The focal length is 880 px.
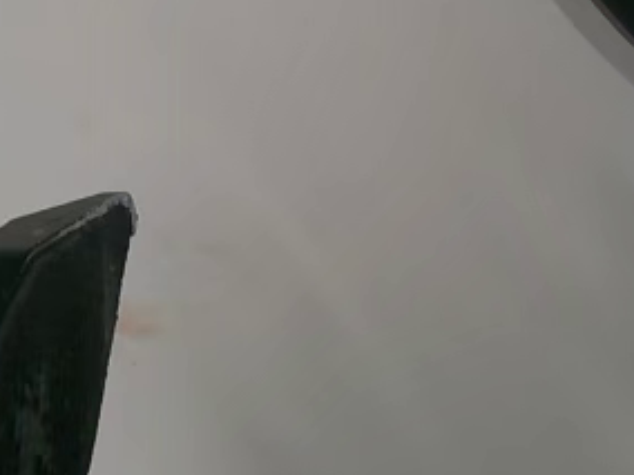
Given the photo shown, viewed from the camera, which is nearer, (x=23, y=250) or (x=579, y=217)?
(x=23, y=250)

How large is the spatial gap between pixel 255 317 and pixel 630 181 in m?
0.078

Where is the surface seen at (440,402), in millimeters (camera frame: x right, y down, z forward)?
(23, 31, 168)

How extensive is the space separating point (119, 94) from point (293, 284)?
0.052m

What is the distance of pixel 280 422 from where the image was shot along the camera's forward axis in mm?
168

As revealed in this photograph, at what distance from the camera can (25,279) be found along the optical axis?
7.4cm

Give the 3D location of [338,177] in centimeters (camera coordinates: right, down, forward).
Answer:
(0.4, -1.2, 17.4)

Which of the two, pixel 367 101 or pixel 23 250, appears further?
pixel 367 101

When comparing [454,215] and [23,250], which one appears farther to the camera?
[454,215]

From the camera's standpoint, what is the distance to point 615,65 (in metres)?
0.175

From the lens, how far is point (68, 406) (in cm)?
8.3

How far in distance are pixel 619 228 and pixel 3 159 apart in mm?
122

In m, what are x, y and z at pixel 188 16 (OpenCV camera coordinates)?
(-0.026, -0.045, 0.179)

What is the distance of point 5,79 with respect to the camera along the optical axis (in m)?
0.178

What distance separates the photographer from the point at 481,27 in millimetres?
176

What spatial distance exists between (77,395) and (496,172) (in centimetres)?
10.8

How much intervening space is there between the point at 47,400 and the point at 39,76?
11.5cm

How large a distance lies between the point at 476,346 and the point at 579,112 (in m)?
0.051

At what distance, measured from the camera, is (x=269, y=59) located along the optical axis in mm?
177

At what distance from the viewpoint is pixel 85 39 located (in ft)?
0.587

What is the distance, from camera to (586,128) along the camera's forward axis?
0.174 m
